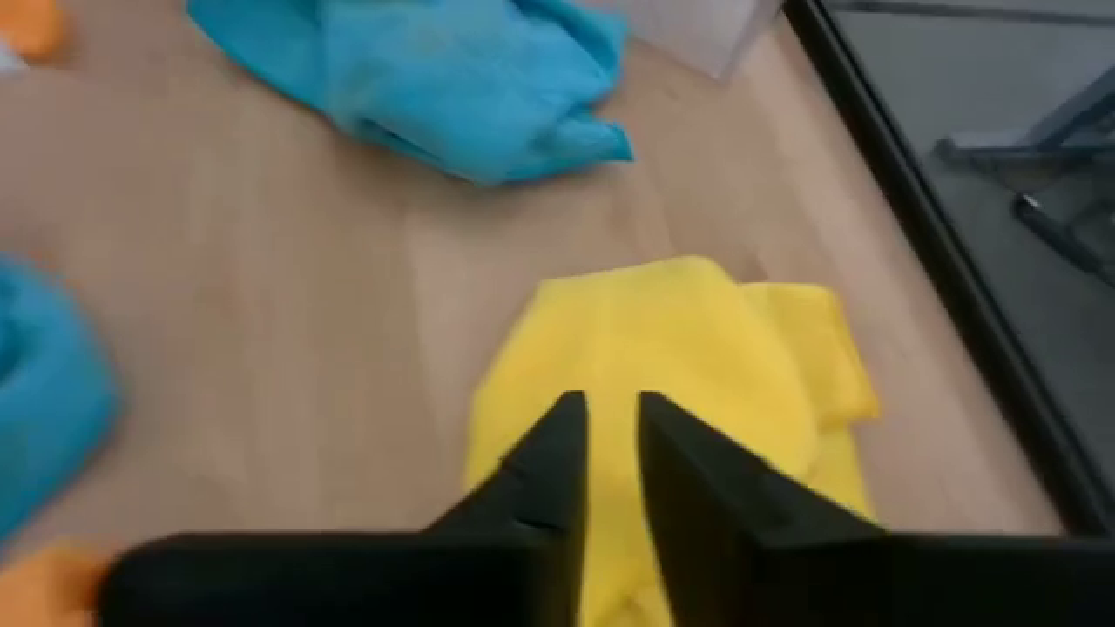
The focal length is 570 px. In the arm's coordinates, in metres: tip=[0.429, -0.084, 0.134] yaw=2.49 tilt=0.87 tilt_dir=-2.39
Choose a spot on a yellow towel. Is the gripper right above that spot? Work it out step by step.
Yellow towel: pixel (655, 328)
Where the gripper would land: (519, 521)
Offset right in the image ≈ 0.049 m
Offset up in the image ≈ 0.071 m
Image right, in the arm's axes = (cos(yaw), sin(yaw)) = (cos(2.49), sin(2.49)) = (-0.795, 0.606)
Image up, in the arm's axes = (-sin(yaw), cos(yaw)) = (-0.606, -0.795)
Move = offset right × image right + offset up × image up = 0.049 × (-0.795, 0.606) + 0.071 × (-0.606, -0.795) = (-0.082, -0.027) m
Goal = tip + move = (0.429, -0.084) + (-0.082, -0.027) = (0.347, -0.111) m
Length of the move = √((-0.082)² + (-0.027)²) = 0.086 m
Lined up (within 0.02 m)? 0.086 ≥ 0.02, so no
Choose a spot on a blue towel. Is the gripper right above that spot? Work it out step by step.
Blue towel: pixel (462, 80)
Where the gripper would land: (519, 521)
Offset right in the image ≈ -0.040 m
Offset up in the image ≈ 0.181 m
Image right, in the arm's axes = (cos(yaw), sin(yaw)) = (cos(2.49), sin(2.49)) = (-0.795, 0.606)
Image up, in the arm's axes = (-sin(yaw), cos(yaw)) = (-0.606, -0.795)
Move = offset right × image right + offset up × image up = -0.040 × (-0.795, 0.606) + 0.181 × (-0.606, -0.795) = (-0.078, -0.168) m
Goal = tip + move = (0.429, -0.084) + (-0.078, -0.168) = (0.351, -0.252) m
Length of the move = √((-0.078)² + (-0.168)²) = 0.185 m
Lined up (within 0.02 m)? 0.185 ≥ 0.02, so no
